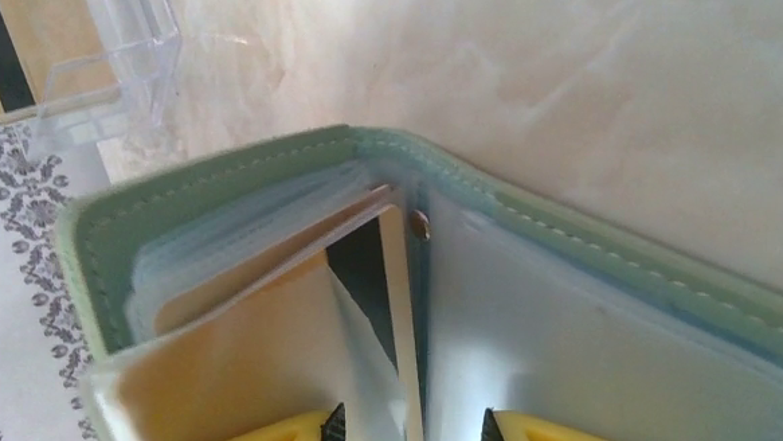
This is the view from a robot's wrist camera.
After exchanging the two side halves of this picture, would the left half contain the part of the card holder near 625,278?
Answer:
yes
Would the card holder near 625,278 sit on the left once the photo is rotated through 180 degrees?
Answer:
yes
